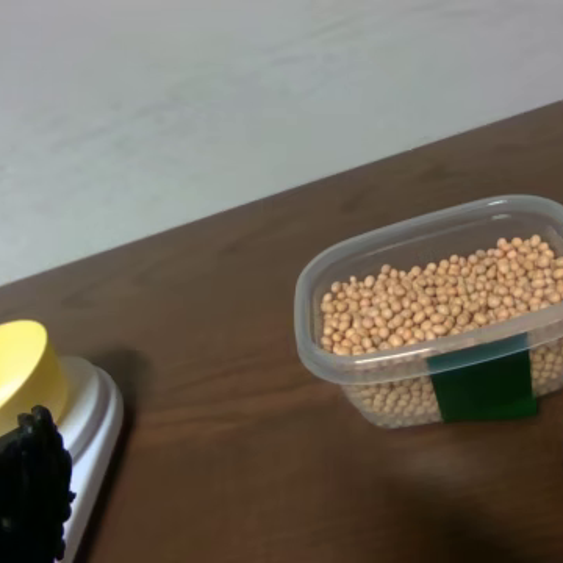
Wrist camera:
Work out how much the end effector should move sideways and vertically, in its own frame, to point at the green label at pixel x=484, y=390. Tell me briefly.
You'd move 0.087 metres right and 0.083 metres down.
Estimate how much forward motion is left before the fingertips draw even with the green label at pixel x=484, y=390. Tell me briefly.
Looks like 0.134 metres.
